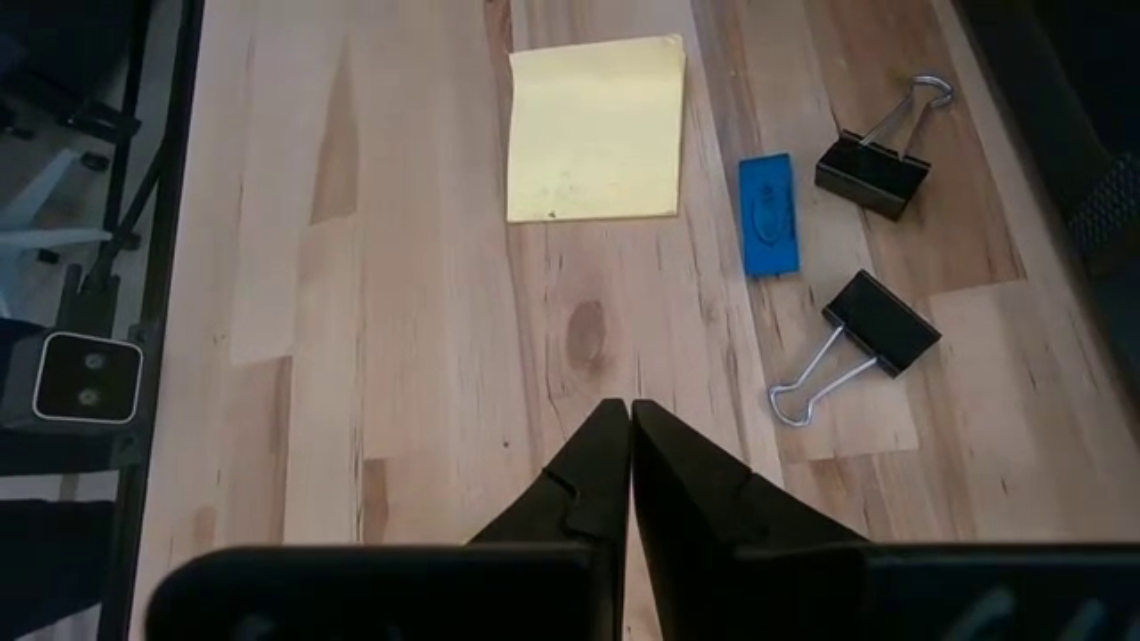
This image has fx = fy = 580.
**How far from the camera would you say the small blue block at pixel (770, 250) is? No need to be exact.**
21cm or so.

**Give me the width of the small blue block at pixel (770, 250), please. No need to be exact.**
Close to 2cm.

